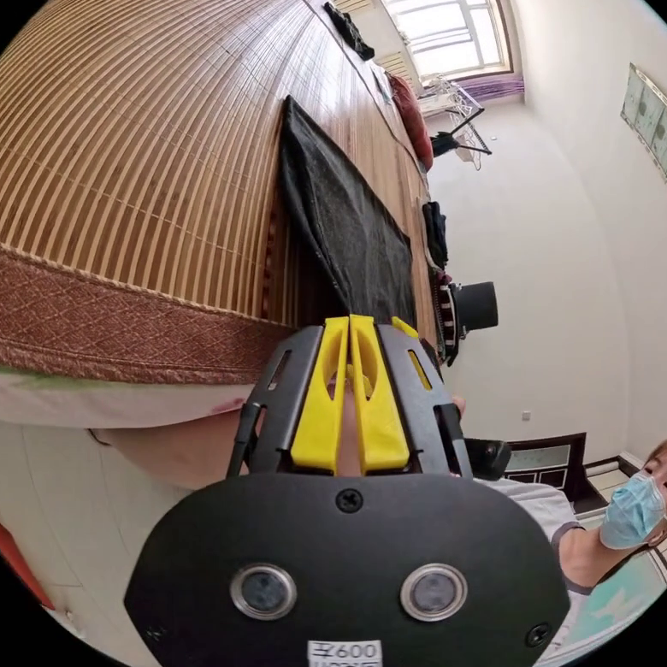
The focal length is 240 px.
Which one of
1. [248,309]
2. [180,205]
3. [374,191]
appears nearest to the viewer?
[180,205]

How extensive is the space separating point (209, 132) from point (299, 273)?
288 millimetres

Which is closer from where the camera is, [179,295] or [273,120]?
[179,295]

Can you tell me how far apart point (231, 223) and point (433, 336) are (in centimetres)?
130.1

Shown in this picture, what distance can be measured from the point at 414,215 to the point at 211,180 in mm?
1273

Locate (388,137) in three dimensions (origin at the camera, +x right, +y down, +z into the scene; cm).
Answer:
(31.9, -117.5, 112.4)

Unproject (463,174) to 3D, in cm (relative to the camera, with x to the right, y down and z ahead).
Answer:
(231.8, -283.8, 334.9)

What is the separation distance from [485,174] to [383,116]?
344.9 cm

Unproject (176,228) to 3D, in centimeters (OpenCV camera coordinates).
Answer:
(-19.1, -12.2, 23.8)

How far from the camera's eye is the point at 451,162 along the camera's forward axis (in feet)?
11.33

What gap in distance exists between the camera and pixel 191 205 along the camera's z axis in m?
0.25

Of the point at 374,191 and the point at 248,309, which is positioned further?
the point at 374,191

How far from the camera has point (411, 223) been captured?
3.890 feet

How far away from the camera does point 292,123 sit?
15.49 inches

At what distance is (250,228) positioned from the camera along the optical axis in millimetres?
341

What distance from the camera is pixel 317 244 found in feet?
1.51

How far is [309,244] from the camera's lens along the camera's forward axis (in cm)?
44.6

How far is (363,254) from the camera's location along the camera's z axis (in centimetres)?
65.5

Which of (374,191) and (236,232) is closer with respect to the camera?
(236,232)

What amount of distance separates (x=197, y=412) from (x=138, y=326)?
6.04 inches

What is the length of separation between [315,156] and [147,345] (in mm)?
510

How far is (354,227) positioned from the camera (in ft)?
2.02

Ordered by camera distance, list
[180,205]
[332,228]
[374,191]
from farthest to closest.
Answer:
1. [374,191]
2. [332,228]
3. [180,205]
